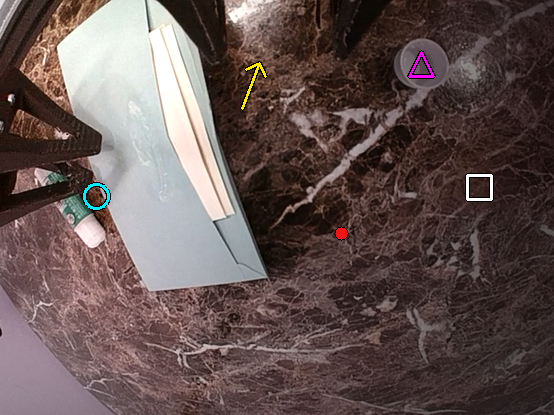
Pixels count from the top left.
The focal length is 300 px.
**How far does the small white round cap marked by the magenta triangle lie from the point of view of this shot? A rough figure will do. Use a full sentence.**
The z-distance from the camera to the small white round cap marked by the magenta triangle is 116mm.

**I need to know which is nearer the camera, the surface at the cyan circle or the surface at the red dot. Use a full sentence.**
Looking at the surface at the cyan circle and the surface at the red dot, what sits nearer the lens is the surface at the red dot.

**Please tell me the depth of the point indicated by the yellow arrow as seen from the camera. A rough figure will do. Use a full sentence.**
The point indicated by the yellow arrow has a depth from the camera of 151mm.

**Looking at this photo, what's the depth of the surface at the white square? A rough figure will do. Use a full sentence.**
The camera is separated from the surface at the white square by 150mm.

